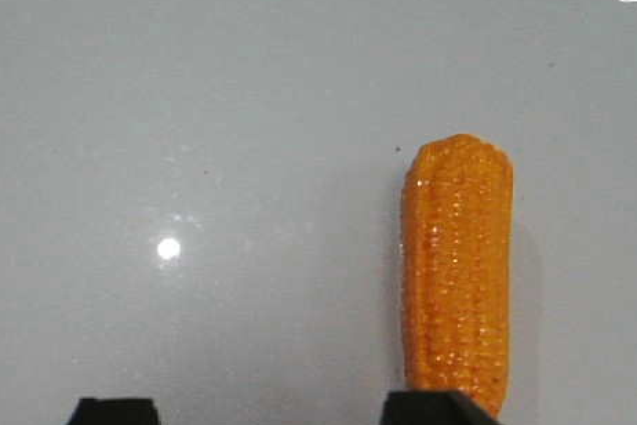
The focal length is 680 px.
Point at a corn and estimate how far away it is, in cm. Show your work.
Location: (457, 195)
Opposite edges: (402, 273), (507, 275)
Apparent span = √((507 − 402)² + (275 − 273)²) = 105 px
Actual span ≈ 4.1 cm
Distance from the camera = focal length × actual span / apparent span = 680 × 4.1 / 105 = 26.6 cm
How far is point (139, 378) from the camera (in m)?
0.309
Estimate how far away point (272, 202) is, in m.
0.345
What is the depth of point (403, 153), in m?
0.348
